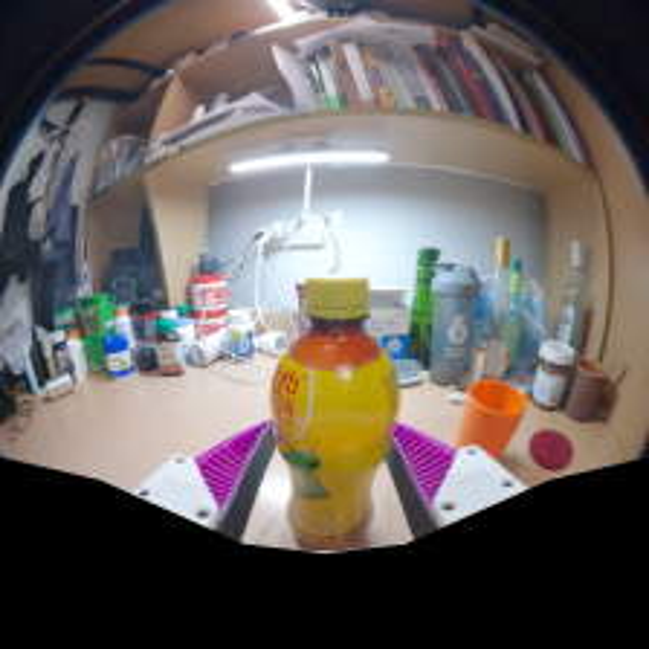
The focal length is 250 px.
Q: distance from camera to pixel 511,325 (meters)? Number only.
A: 0.397
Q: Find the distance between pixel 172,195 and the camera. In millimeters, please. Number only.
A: 514
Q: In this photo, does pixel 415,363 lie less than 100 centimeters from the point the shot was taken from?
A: Yes.
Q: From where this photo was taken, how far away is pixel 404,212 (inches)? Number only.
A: 25.0
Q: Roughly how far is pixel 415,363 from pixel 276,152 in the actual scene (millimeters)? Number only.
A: 514
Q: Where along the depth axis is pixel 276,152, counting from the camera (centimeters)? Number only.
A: 42.8
